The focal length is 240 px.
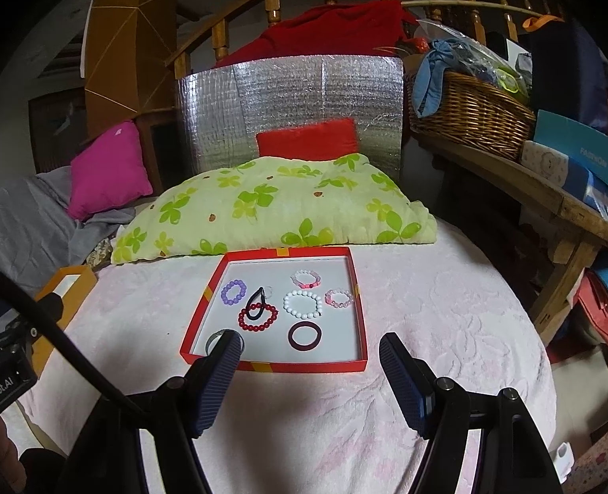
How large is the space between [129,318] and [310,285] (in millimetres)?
385

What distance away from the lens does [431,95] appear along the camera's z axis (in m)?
0.52

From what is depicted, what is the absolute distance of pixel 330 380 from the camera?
286 millimetres

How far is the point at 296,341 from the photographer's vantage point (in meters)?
0.34

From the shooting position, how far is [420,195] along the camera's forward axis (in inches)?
41.40

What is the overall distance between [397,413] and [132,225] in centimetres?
79.3

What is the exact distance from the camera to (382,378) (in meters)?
0.28

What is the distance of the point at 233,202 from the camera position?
0.57m

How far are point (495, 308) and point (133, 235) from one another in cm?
91.1

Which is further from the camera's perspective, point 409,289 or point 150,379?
point 409,289

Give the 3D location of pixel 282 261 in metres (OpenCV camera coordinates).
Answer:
(-0.045, 0.030, 0.512)

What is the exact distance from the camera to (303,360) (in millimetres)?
312

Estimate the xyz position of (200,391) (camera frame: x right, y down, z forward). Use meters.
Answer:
(-0.037, 0.049, 0.069)

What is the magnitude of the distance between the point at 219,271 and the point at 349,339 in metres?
0.29

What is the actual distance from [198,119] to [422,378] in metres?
1.22

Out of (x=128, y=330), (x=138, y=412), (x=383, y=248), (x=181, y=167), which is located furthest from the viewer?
(x=181, y=167)

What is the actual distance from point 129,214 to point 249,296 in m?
0.65

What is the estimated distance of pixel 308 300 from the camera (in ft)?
1.34

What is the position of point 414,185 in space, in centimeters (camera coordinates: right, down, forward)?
(51.1, -29.4, 103.4)

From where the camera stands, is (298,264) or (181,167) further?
(181,167)

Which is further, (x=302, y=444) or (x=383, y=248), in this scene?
(x=383, y=248)

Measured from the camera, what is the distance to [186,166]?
1083 millimetres

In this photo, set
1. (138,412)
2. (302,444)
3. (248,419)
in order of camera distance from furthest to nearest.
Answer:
(248,419) → (302,444) → (138,412)
